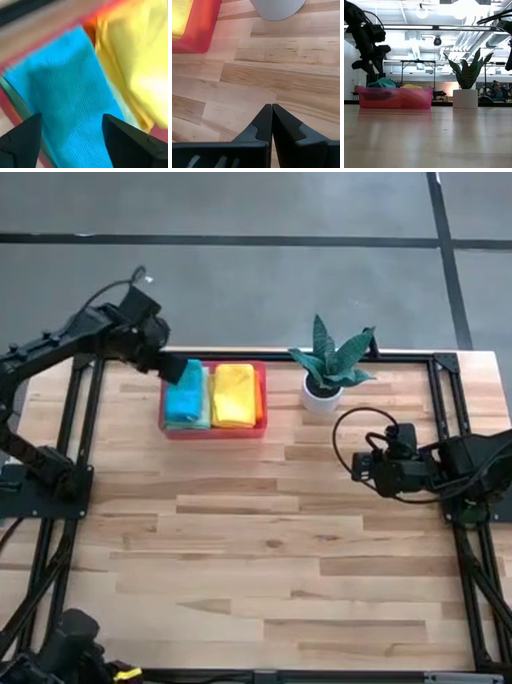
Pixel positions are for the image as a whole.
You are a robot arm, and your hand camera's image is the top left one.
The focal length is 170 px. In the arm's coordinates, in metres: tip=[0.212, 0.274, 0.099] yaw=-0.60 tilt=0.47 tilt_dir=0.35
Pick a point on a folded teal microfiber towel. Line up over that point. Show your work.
Folded teal microfiber towel: pixel (59, 96)
Spot straight below the gripper: (57, 115)
Offset right in the image ≈ 0.001 m
Offset up in the image ≈ 0.016 m
Image right, in the arm's axes = (cos(yaw), sin(yaw)) = (cos(-0.60), sin(-0.60)) = (0.825, -0.565)
Image up, in the arm's axes = (-sin(yaw), cos(yaw)) = (0.565, 0.825)
Move = offset right × image right + offset up × image up = 0.001 × (0.825, -0.565) + 0.016 × (0.565, 0.825) = (0.010, 0.013) m
Goal = tip + move = (0.212, 0.274) + (0.010, 0.013) = (0.222, 0.287) m
Length of the move = √(0.010² + 0.013²) = 0.016 m
Already lined up (within 0.02 m)? 0.016 < 0.02, so yes
